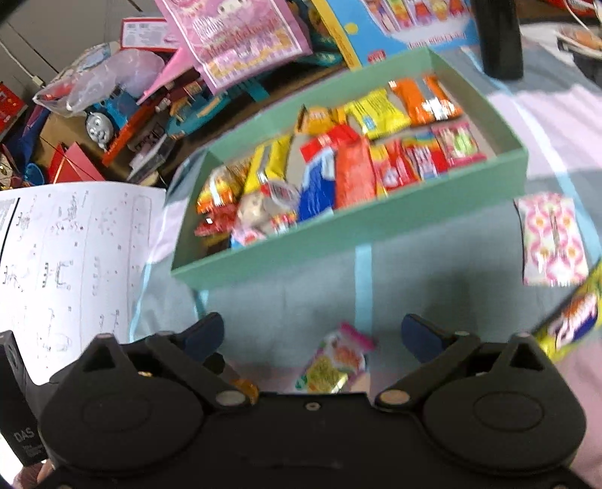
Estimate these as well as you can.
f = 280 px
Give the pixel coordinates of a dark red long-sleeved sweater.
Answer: Not in the image.
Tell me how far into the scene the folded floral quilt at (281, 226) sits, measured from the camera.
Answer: No folded floral quilt visible.
